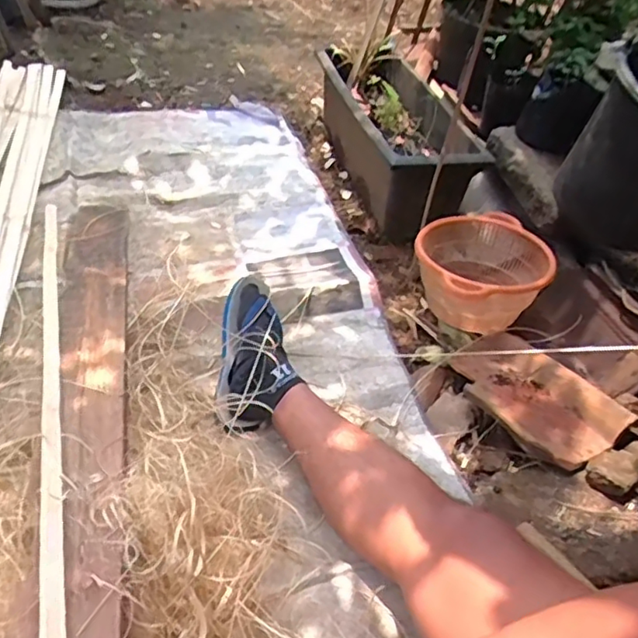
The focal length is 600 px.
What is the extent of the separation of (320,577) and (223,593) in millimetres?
117

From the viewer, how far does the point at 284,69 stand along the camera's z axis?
190.3cm

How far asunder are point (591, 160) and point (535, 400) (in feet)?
1.33

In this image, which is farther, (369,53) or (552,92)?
(369,53)

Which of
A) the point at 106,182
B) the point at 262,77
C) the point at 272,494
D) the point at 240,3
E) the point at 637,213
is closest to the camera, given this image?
the point at 272,494

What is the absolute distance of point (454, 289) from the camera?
1018mm

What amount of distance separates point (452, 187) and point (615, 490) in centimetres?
66.3

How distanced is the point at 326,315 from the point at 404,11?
176.8 cm

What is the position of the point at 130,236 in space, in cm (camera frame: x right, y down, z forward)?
(-39.4, -17.3, 126.0)

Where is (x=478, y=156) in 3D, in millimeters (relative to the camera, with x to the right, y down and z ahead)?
(309, -315, 1163)

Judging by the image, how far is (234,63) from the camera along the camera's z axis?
73.99 inches

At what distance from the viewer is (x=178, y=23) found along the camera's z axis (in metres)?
2.03

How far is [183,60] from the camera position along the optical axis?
181.8 cm

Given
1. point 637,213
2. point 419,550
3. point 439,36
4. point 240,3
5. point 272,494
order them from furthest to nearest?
point 240,3 > point 439,36 > point 637,213 > point 272,494 > point 419,550

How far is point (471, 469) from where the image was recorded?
0.89 meters

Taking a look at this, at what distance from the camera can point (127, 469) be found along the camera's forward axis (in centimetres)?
69.4

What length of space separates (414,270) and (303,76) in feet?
3.13

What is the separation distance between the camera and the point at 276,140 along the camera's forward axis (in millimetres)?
1564

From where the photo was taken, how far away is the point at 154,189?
1.38 m

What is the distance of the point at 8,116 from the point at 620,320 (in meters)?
1.42

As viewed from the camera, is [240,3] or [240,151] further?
[240,3]

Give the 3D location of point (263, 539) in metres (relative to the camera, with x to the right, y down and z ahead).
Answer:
(-0.071, 0.281, 0.767)

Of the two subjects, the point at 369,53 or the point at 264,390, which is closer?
the point at 264,390
